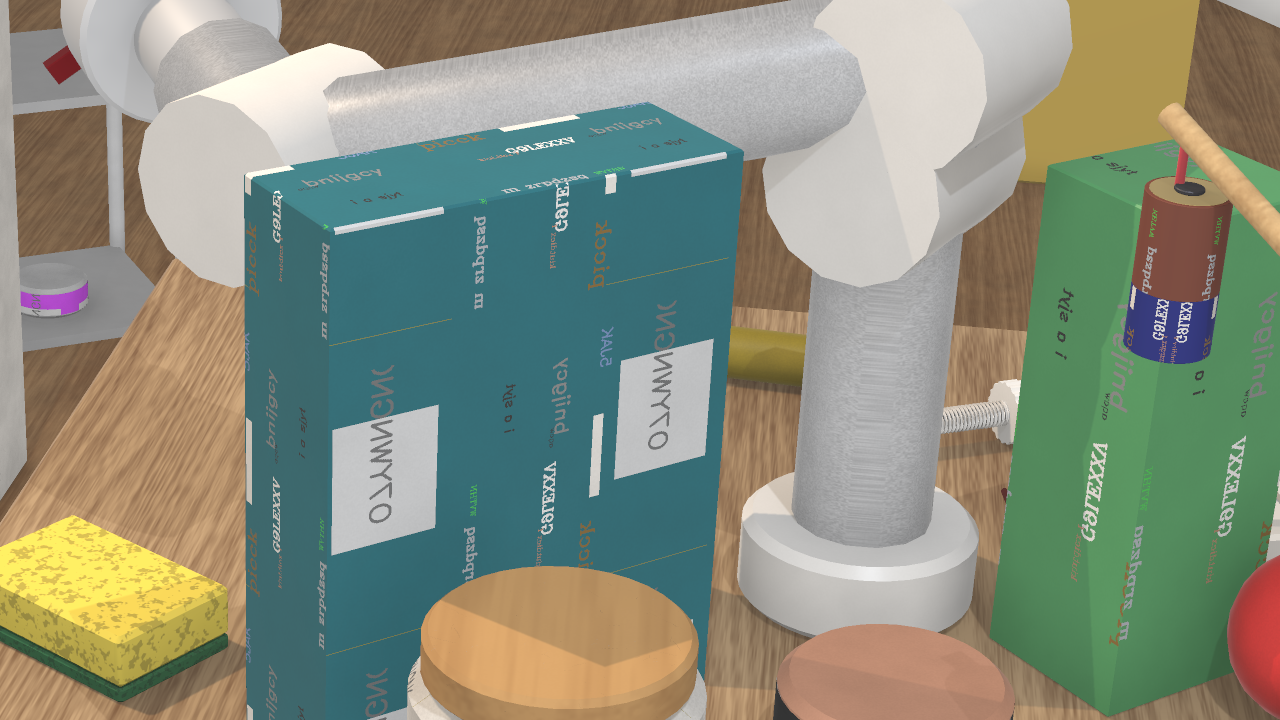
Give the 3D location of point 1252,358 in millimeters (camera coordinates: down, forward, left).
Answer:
(-1, 993, -223)

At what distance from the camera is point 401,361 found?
2.729 feet

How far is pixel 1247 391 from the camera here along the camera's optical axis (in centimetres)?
99.9

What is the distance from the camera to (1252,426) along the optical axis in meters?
1.008

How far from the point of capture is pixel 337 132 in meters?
0.988

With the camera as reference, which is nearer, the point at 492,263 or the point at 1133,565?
the point at 492,263

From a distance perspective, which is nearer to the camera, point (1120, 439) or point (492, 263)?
point (492, 263)

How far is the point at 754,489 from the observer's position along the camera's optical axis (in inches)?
46.51

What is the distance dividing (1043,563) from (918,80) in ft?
0.648

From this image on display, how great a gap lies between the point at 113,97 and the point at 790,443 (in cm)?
33.7

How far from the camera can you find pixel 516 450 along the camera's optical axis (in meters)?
0.872

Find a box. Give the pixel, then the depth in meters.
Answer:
[1136, 450], 0.983 meters

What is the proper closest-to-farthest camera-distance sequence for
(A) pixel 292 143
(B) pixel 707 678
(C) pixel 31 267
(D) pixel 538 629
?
1. (D) pixel 538 629
2. (A) pixel 292 143
3. (B) pixel 707 678
4. (C) pixel 31 267

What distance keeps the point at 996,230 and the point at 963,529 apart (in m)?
2.428

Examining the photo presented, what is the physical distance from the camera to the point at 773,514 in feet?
3.558

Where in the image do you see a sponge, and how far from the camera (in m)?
[107, 608], 1.004 m

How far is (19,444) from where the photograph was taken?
2.702 m

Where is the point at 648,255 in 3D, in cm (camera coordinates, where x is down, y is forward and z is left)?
(-3.3, 87.5, -0.3)

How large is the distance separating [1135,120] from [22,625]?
275.2cm
